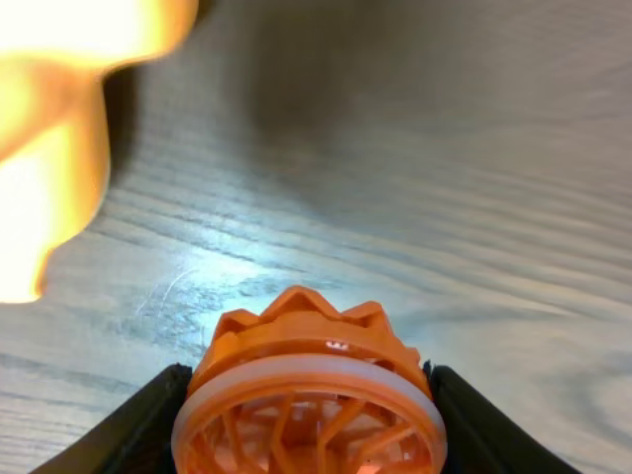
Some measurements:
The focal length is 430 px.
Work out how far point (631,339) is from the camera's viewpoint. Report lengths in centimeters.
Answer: ~21.2 cm.
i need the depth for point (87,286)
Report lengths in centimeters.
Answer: ~18.7 cm.
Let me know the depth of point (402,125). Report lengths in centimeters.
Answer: ~17.6 cm.
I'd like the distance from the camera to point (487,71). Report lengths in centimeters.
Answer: ~17.2 cm.
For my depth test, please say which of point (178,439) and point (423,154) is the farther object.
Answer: Point (423,154).
